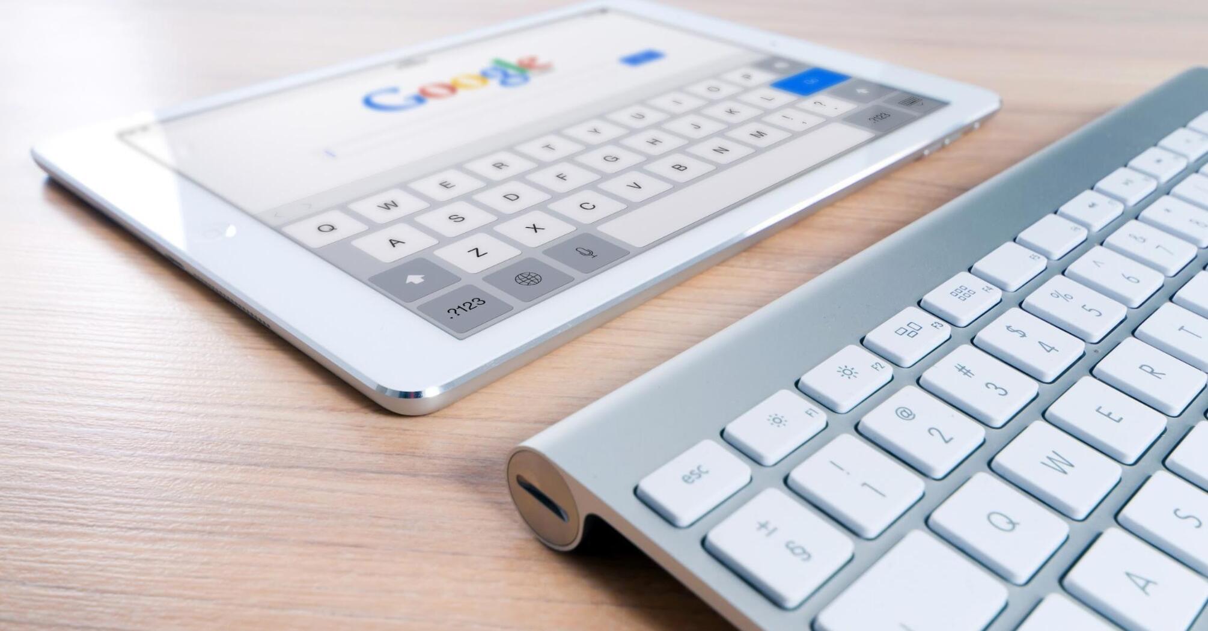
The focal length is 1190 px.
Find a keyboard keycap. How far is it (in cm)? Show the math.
Location: (779, 548)
Opposite edges: (713, 529), (846, 563)
Apparent size = √((846 - 713)² + (563 - 529)²) = 137 px
Actual size ≈ 2.1 cm
Distance = focal length × actual size / apparent size = 1190 × 2.1 / 137 = 18.2 cm
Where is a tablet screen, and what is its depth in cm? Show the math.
Location: (521, 155)
Opposite edges: (122, 137), (937, 107)
Apparent size = √((937 - 122)² + (137 - 107)²) = 816 px
Actual size ≈ 20.3 cm
Distance = focal length × actual size / apparent size = 1190 × 20.3 / 816 = 29.6 cm
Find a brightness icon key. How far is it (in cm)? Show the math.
Location: (846, 378)
Opposite edges: (801, 390), (889, 365)
Apparent size = √((889 - 801)² + (390 - 365)²) = 91 px
Actual size ≈ 1.6 cm
Distance = focal length × actual size / apparent size = 1190 × 1.6 / 91 = 20.9 cm
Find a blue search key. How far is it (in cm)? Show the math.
Location: (809, 81)
Opposite edges: (772, 86), (851, 77)
Apparent size = √((851 - 772)² + (86 - 77)²) = 80 px
Actual size ≈ 2.2 cm
Distance = focal length × actual size / apparent size = 1190 × 2.2 / 80 = 32.7 cm
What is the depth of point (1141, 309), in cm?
23.3
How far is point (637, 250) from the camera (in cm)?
25.3
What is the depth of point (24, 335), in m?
0.248
